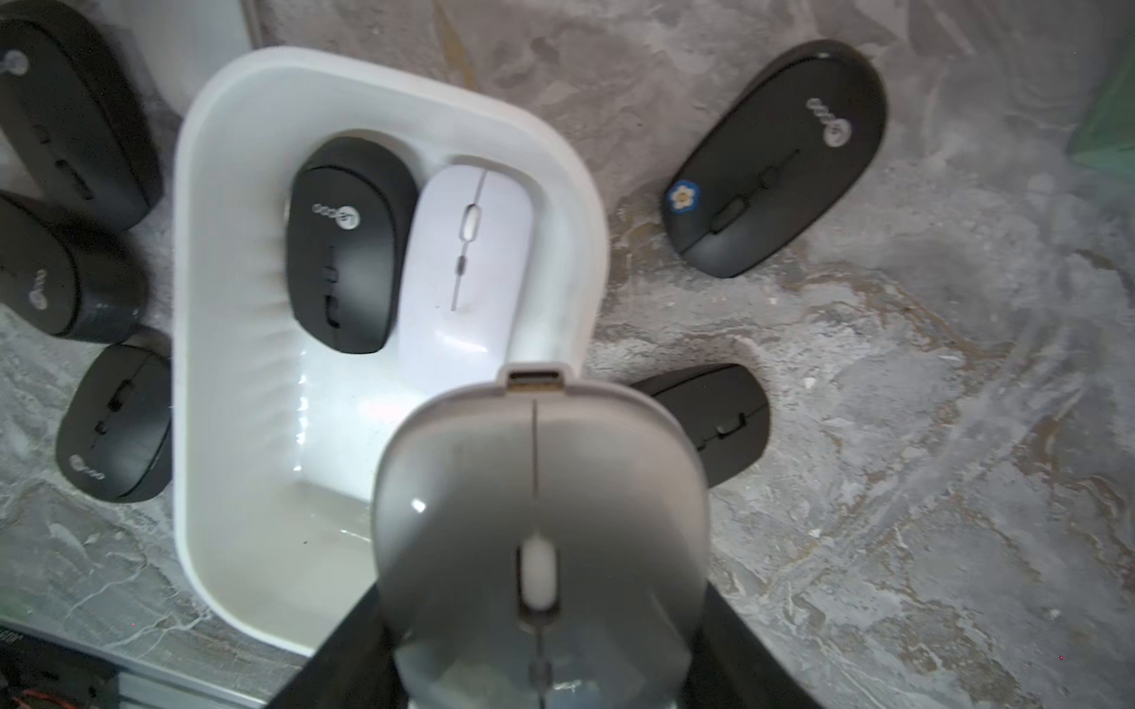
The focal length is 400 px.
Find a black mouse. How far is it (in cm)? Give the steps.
Pixel: (778, 161)
Edges: (724, 116), (830, 206)
Span in pixels = √((830 - 724)² + (206 - 116)²) = 139 px
True span ≈ 5.6 cm
Depth = focal length × true span / span in pixels = 400 × 5.6 / 139 = 16.1 cm
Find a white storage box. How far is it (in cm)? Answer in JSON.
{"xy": [289, 412], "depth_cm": 22.5}
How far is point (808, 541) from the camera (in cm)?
23.1
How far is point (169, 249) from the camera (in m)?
0.223
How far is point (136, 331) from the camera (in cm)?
22.8
